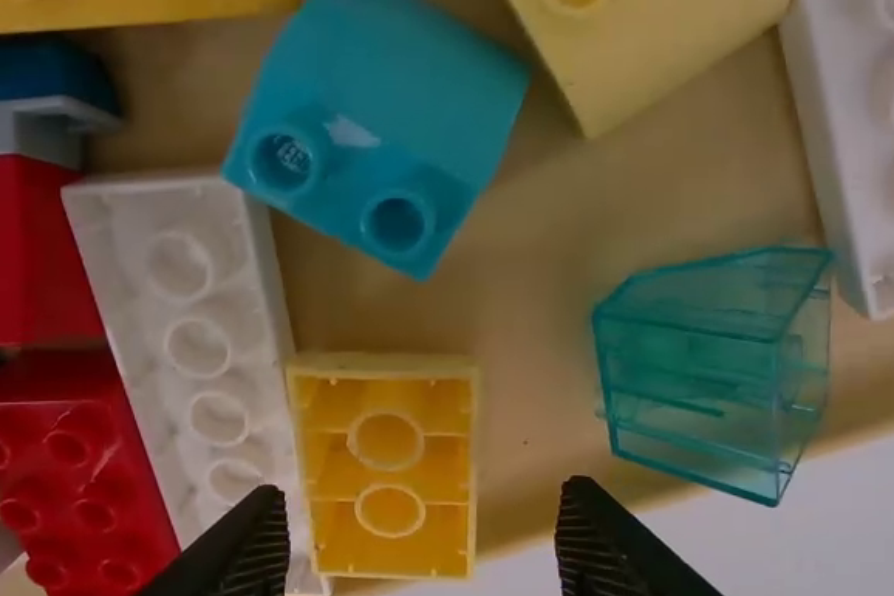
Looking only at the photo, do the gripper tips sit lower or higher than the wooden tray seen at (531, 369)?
In the photo, the gripper tips appear lower than the wooden tray seen at (531, 369).
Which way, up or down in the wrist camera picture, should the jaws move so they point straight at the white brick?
The answer is up.
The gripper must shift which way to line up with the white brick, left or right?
Left!
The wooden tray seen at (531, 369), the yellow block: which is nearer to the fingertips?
It's the yellow block.
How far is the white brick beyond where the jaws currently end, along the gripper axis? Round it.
I'd say 1 inch.
